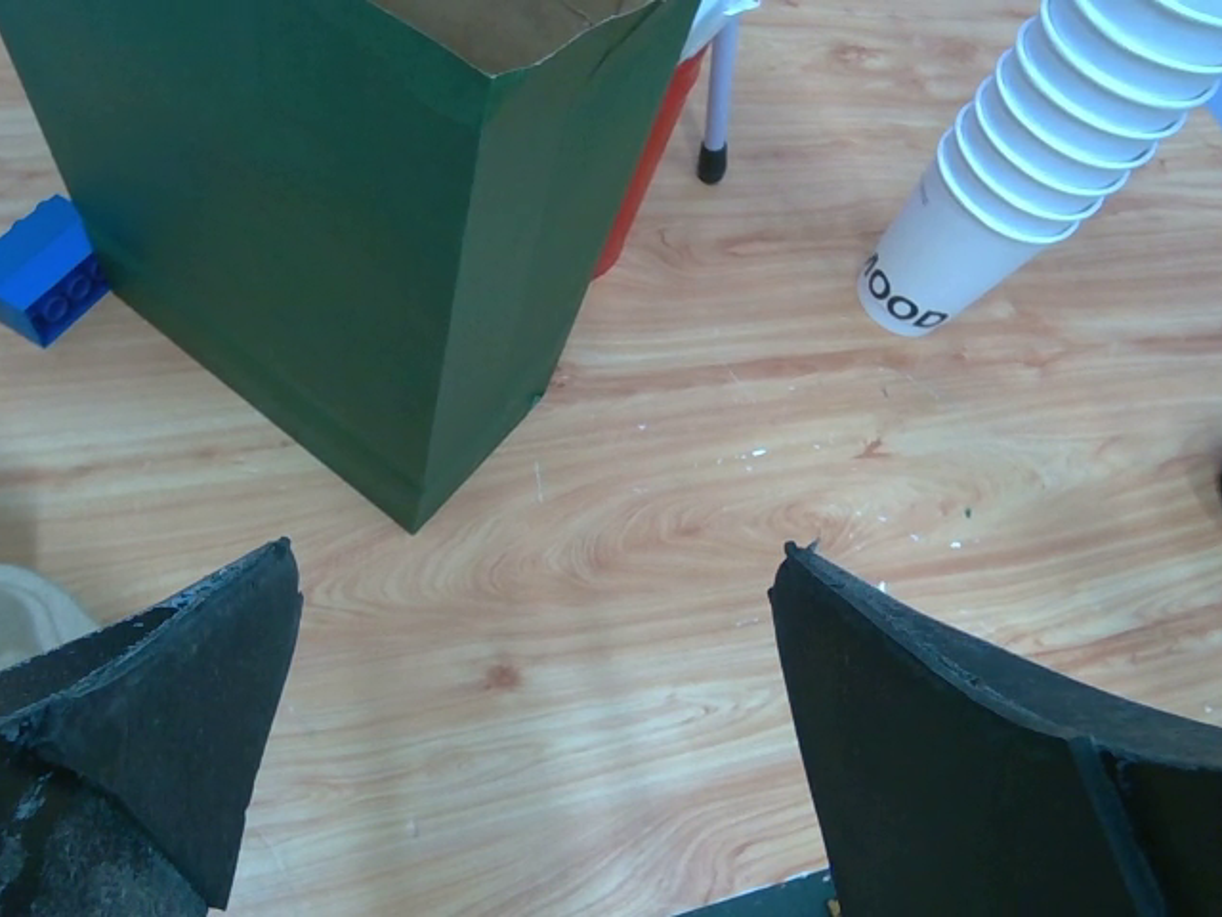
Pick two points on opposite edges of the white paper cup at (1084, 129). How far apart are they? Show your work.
Physical span ≈ 8.5 cm
Opposite edges: (997, 68), (1137, 167)
Span in the image = √((1137 − 997)² + (167 − 68)²) = 171 px
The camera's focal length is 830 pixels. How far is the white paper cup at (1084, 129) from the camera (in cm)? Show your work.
Depth = focal length × physical span / span in the image = 830 × 8.5 / 171 = 41.3 cm
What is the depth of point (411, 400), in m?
0.301
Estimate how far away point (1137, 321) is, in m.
0.596
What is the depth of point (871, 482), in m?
0.481
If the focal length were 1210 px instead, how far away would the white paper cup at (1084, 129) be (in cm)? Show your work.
Depth = focal length × physical span / span in the image = 1210 × 8.5 / 171 = 60.1 cm
